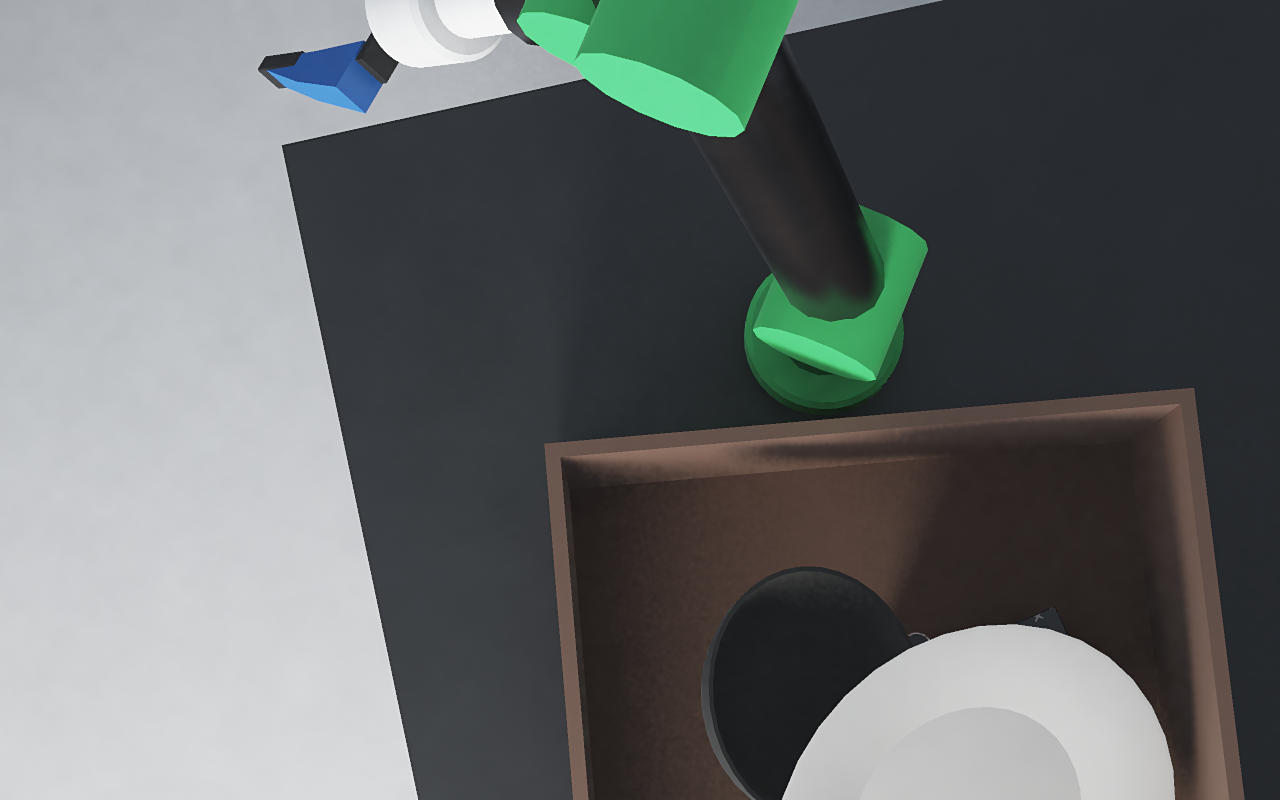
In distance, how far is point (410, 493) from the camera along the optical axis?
1668mm

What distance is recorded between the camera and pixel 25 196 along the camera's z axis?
8.339 feet

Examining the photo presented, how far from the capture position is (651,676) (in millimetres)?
1645

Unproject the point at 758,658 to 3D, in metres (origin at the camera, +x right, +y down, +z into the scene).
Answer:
(0.074, 0.162, 1.534)

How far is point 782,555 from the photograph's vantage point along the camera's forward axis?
1657 millimetres

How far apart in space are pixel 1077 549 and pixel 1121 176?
26.2 centimetres

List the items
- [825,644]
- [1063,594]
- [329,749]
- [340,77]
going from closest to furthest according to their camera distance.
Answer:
[340,77]
[825,644]
[1063,594]
[329,749]

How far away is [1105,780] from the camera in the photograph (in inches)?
59.62

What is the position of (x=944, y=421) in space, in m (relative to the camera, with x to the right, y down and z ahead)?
(0.187, 0.013, 1.502)

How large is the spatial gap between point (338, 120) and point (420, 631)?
3.341 feet

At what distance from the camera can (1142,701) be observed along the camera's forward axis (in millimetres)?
1498

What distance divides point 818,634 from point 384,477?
325mm

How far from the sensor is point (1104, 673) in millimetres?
1487

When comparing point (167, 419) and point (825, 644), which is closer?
point (825, 644)

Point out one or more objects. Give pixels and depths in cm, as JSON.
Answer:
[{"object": "bowl", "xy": [789, 669], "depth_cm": 154.5}]

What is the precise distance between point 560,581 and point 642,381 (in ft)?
0.763

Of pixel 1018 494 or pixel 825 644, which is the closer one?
pixel 825 644

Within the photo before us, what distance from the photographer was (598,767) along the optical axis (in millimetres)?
1636
